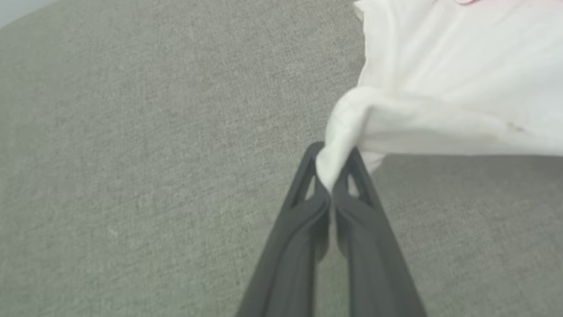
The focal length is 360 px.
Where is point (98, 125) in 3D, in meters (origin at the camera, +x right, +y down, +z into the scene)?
(-0.108, -0.020, 0.233)

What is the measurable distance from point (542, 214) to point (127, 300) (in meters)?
0.18

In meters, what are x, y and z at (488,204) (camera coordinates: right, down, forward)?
(0.087, 0.021, 0.140)

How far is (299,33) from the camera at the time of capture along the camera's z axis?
0.718 feet

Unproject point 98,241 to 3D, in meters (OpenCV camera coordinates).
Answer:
(-0.088, 0.040, 0.193)

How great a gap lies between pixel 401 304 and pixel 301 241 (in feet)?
0.07

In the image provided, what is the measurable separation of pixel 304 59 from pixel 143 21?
14.4 cm

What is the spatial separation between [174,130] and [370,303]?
171 millimetres

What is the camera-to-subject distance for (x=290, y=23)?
0.740 feet

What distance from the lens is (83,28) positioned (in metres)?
0.30

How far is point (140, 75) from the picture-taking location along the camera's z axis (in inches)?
9.63

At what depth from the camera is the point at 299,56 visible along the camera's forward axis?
0.686 ft

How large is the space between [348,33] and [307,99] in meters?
0.05

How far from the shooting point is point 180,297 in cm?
16.7

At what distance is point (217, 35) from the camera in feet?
0.79

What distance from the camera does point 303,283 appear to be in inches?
2.59

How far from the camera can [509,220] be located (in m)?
0.14

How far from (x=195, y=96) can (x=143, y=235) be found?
0.08m

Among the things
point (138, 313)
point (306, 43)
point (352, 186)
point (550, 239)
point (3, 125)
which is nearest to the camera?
point (352, 186)

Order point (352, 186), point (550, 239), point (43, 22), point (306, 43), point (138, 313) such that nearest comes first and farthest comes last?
point (352, 186), point (550, 239), point (138, 313), point (306, 43), point (43, 22)

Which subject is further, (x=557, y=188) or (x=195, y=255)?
(x=195, y=255)

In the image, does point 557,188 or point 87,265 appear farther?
point 87,265

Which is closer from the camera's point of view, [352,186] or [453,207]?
[352,186]
